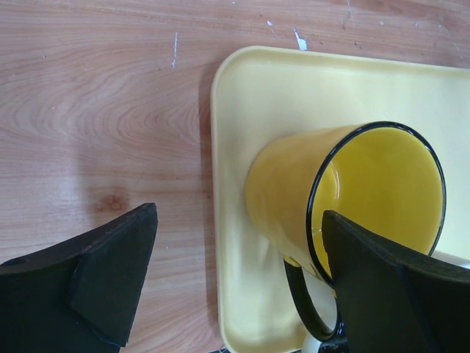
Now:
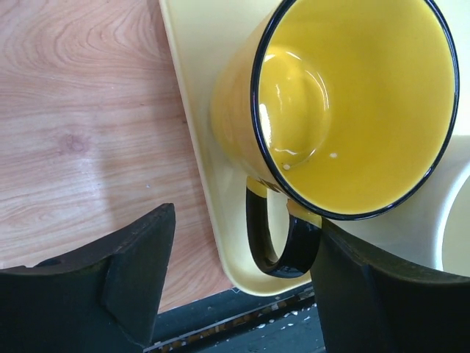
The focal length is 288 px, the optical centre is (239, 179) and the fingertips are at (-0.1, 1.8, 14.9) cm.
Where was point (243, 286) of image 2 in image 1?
[233, 348]
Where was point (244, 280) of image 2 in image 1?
[234, 343]
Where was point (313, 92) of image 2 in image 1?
[329, 185]
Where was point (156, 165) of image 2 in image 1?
[178, 230]
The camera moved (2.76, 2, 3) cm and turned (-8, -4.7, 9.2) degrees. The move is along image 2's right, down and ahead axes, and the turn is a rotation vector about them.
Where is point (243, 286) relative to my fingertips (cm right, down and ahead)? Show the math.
Match in image 1: (233, 348)
Lens distortion: small
Corrected for the turn = (233, 348) rotated by (8, 4.7, -9.2) degrees = (279, 296)
Parallax in x = 279 - 243 = 36 px
Pixels from centre = 279 - 239 = 40 px
Depth = (focal length × move right - pixels from centre × move ahead) / parallax = (288 × 2.76 - 40 × 3) / 36 = (794.88 - 120) / 36 = 674.88 / 36 = 18.7 cm
Right of the camera = (x - centre x) × depth / focal length = (243 - 239) × 18.7 / 288 = 0.3 cm
Down from the camera = (y - centre y) × depth / focal length = (286 - 179) × 18.7 / 288 = 6.9 cm
Offset = (right, down, depth) - fingertips = (0.3, 6.9, 18.7) - (-0.1, 1.8, 14.9) = (0.4, 5.1, 3.8) cm
Would the fingertips close on that exact spot? no
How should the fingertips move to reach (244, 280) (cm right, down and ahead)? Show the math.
Match in image 1: (234, 343)
Lens distortion: small
Corrected for the turn = (234, 343) rotated by (8, 4.7, -9.2) degrees = (279, 291)
Parallax in x = 279 - 244 = 35 px
Pixels from centre = 279 - 239 = 40 px
Depth = (focal length × move right - pixels from centre × move ahead) / parallax = (288 × 2.76 - 40 × 3) / 35 = (794.88 - 120) / 35 = 674.88 / 35 = 19.3 cm
Right of the camera = (x - centre x) × depth / focal length = (244 - 239) × 19.3 / 288 = 0.3 cm
Down from the camera = (y - centre y) × depth / focal length = (280 - 179) × 19.3 / 288 = 6.8 cm
Offset = (right, down, depth) - fingertips = (0.3, 6.8, 19.3) - (-0.1, 1.8, 14.9) = (0.4, 5.0, 4.4) cm
Would the fingertips close on that exact spot? no
